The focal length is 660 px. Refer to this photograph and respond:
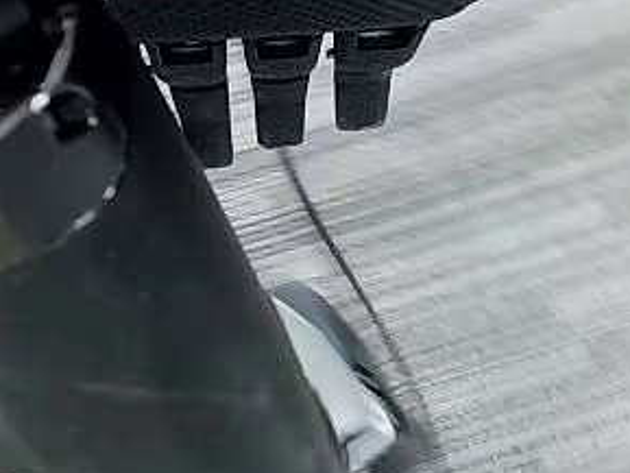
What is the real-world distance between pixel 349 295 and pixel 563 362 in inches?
7.82

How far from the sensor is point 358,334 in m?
0.620

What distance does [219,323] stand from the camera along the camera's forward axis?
75 mm

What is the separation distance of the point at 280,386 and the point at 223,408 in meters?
0.012

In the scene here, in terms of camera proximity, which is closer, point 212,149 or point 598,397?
point 212,149

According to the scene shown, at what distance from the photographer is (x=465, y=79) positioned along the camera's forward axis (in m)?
0.652

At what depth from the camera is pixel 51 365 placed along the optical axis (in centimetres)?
6.3

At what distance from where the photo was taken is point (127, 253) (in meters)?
0.062

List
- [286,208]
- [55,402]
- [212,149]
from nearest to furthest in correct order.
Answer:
[55,402], [212,149], [286,208]

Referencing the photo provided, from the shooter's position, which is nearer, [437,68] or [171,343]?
[171,343]

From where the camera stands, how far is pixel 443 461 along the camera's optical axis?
2.052 ft

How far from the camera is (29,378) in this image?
0.063m

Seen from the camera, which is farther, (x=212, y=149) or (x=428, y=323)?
(x=428, y=323)

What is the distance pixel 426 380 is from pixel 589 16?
38.0cm

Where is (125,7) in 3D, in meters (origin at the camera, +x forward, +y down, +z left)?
(0.064, -0.023, 0.019)

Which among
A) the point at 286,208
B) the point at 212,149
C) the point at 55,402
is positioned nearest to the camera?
the point at 55,402

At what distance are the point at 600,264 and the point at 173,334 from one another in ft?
2.106

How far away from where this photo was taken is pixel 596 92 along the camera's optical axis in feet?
2.185

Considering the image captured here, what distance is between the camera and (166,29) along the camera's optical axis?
7.1cm

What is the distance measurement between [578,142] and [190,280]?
64.8cm

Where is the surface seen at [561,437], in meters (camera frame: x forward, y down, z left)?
(0.641, 0.178, -0.215)

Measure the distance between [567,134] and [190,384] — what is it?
25.35 inches

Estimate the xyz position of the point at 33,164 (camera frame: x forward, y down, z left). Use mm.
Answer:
(52, -6, 23)
